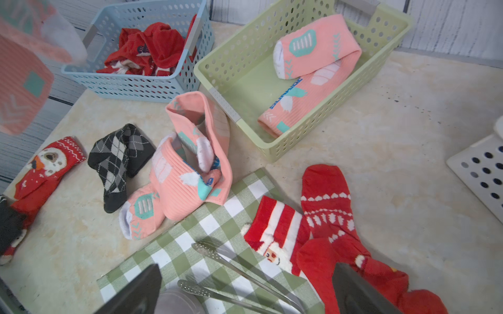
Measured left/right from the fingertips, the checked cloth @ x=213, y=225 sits 0.056 m left.
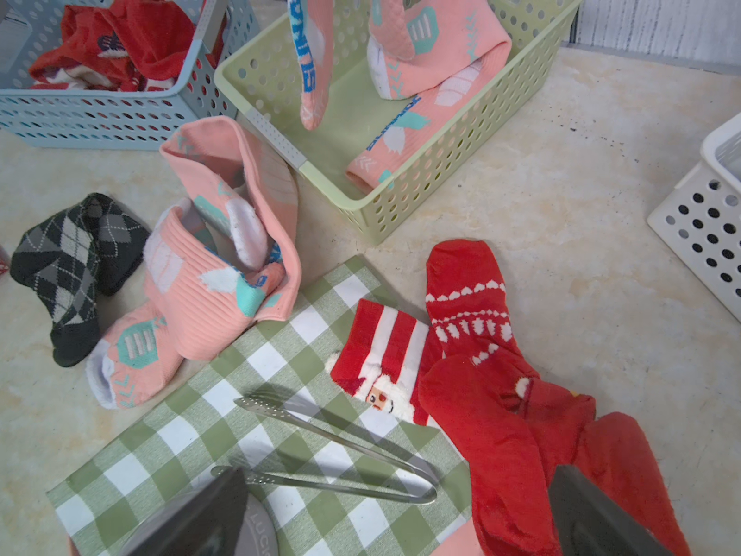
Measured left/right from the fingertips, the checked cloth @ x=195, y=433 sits 0.180 m left.
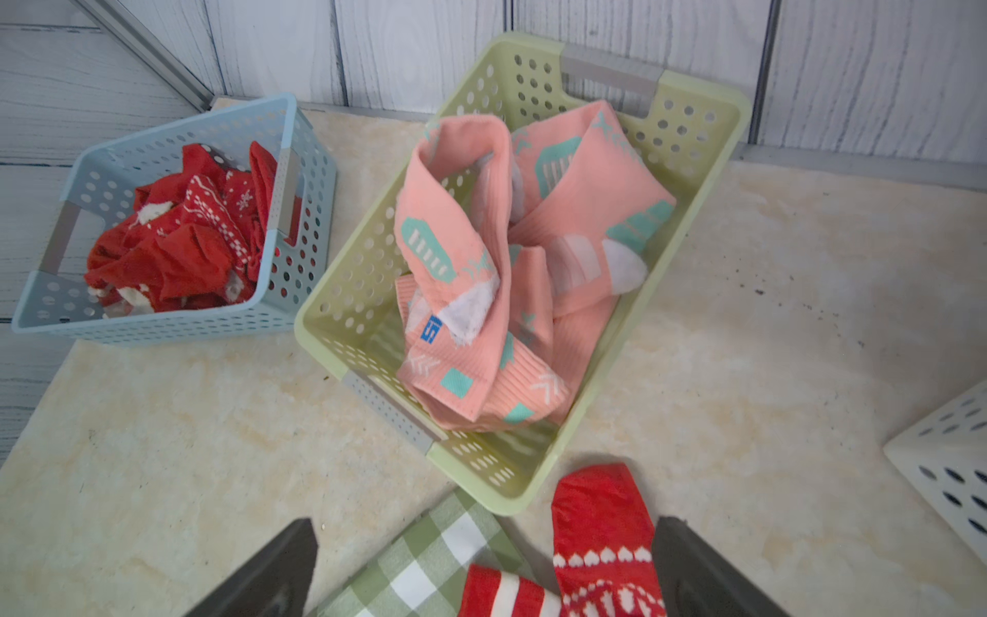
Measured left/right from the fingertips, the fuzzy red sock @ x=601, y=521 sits 0.077 m right.
